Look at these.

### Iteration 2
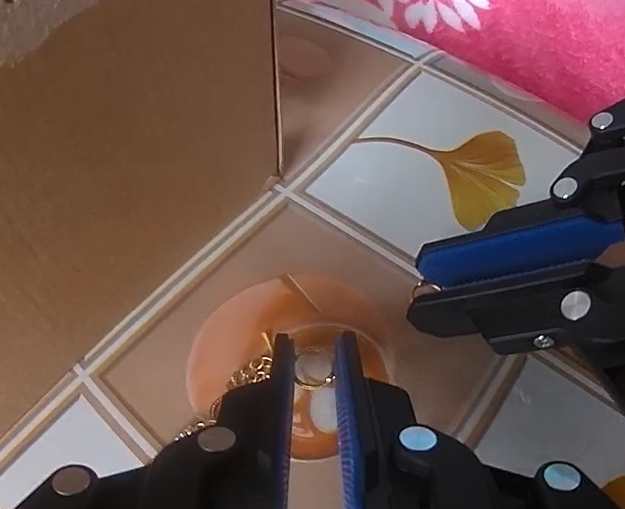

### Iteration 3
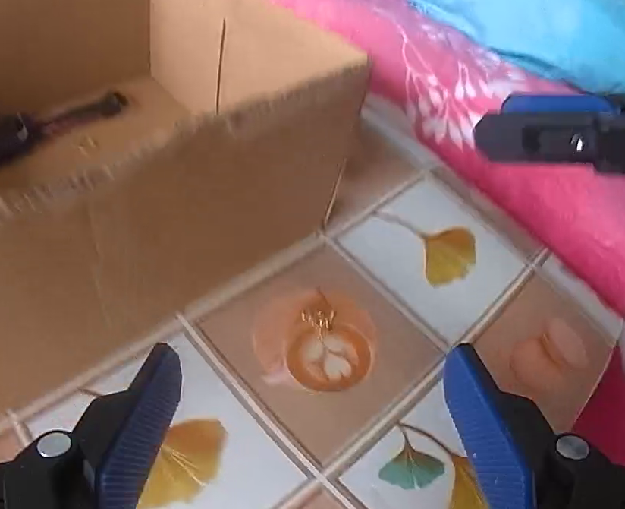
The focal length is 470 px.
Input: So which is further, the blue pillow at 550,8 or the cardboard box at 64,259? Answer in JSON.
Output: {"estimate": "blue pillow"}
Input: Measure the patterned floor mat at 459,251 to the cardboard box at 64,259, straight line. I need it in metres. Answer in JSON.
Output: {"estimate_m": 0.225}
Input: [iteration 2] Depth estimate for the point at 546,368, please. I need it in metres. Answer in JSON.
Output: {"estimate_m": 0.131}
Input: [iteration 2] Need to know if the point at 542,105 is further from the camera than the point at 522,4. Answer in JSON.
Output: {"estimate": false}
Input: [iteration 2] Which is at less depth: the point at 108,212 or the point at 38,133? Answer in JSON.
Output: {"estimate": "point at 38,133"}
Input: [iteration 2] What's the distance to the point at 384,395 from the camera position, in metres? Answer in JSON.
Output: {"estimate_m": 0.094}
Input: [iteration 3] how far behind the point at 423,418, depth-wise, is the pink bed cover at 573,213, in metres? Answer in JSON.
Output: {"estimate_m": 0.123}
